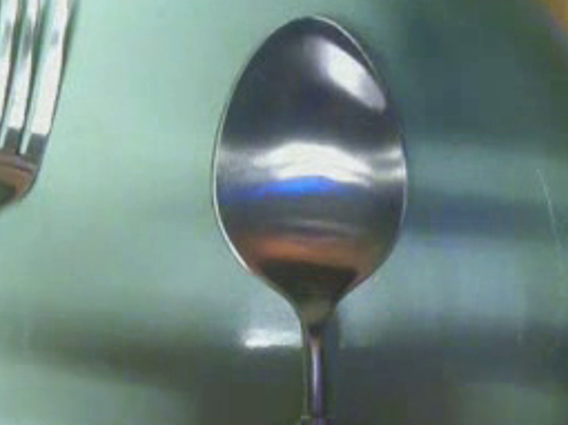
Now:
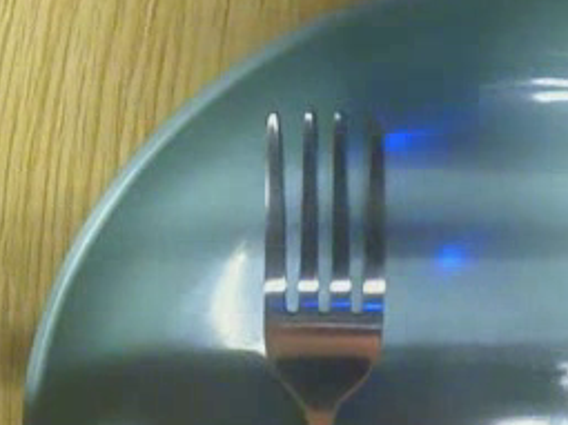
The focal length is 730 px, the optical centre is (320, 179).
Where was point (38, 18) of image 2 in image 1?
out of view
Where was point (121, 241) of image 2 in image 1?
out of view
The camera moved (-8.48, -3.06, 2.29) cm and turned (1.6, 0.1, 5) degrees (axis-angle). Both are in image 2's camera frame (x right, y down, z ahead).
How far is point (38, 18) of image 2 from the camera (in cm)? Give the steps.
In image 1: out of view, so can't triangulate
Estimated depth: about 17.8 cm
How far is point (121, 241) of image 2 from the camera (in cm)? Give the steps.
In image 1: out of view, so can't triangulate
Estimated depth: about 13.8 cm
